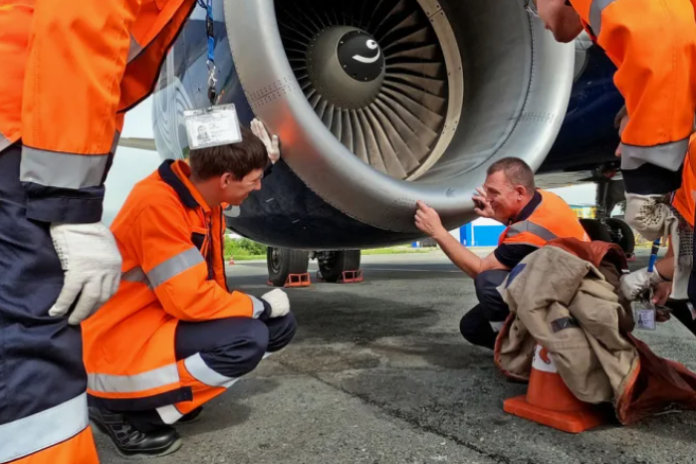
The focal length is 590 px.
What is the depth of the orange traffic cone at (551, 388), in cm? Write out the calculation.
Edge pixels: (528, 381), (602, 423)
Real size ≈ 25.2 cm
Apparent size = √((602 − 528)² + (423 − 381)²) = 85 px
Distance = focal length × real size ÷ apparent size = 590 × 25.2 ÷ 85 = 174.9 cm
